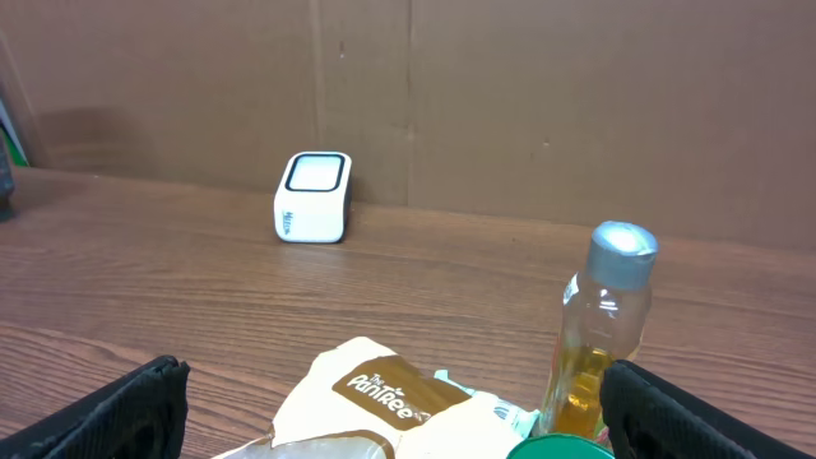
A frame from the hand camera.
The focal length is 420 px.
Gripper pointing at the bottle with under 2 in of offset from its axis? (Y/N)
=> N.
how much do we shift the wrist sideways to center the fingers on the bag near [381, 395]
Reply in plain English.
=> 0.6 in left to line up with the bag.
how far forward must the claw go to be level with the scanner
Reply in plain English.
=> The scanner: 16.5 in.
Sideways distance, fingertips to the scanner? Reply in plain English.
=> Best guess: 4.6 in left.
How far ahead of your fingertips is the bottle, counting only the way the gripper faces? Reply in plain English.
=> Around 3.9 in to go.
